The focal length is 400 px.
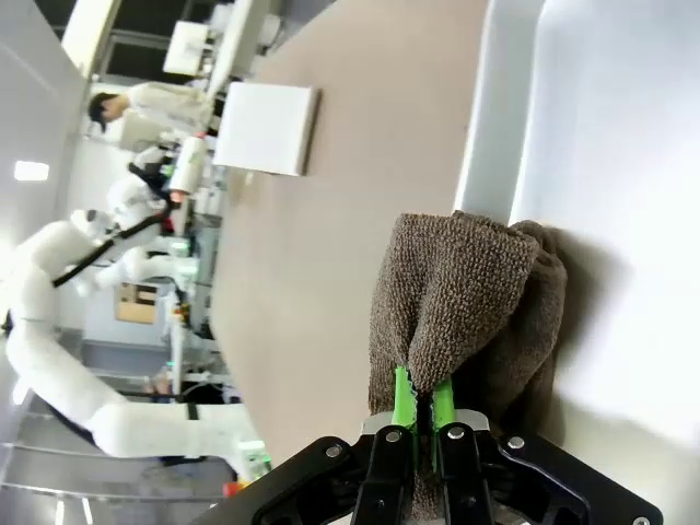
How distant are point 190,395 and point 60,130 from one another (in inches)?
148.72

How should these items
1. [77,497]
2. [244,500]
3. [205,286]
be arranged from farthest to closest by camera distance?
[77,497], [205,286], [244,500]

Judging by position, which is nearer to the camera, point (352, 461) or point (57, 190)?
point (352, 461)

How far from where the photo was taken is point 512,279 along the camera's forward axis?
11.2 cm

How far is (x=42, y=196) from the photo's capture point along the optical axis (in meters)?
3.51

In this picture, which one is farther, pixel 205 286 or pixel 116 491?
pixel 116 491

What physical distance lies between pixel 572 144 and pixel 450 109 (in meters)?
0.10

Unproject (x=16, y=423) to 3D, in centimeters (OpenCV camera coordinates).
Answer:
(-326.4, 149.4, 280.1)

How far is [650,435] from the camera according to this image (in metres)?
0.11

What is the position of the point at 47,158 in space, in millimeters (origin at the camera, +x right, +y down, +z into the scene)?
(-3313, -1297, 3457)

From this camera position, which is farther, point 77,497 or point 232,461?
point 77,497

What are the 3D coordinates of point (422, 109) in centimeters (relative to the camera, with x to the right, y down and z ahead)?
(5.4, -11.3, 25.7)

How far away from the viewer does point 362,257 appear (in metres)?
0.31

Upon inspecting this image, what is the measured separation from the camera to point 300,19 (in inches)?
122.92

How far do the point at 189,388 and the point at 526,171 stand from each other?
2.36 metres

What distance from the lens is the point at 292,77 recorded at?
21.05 inches

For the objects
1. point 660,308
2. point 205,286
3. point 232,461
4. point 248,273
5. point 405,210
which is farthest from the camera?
point 205,286

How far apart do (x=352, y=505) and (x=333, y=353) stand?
9.36 inches

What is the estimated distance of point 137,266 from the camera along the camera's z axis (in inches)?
77.52

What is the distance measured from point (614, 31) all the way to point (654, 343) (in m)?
0.14

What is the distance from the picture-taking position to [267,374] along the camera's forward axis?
0.48m

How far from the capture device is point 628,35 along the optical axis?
12.0cm

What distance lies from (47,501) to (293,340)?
3.74m
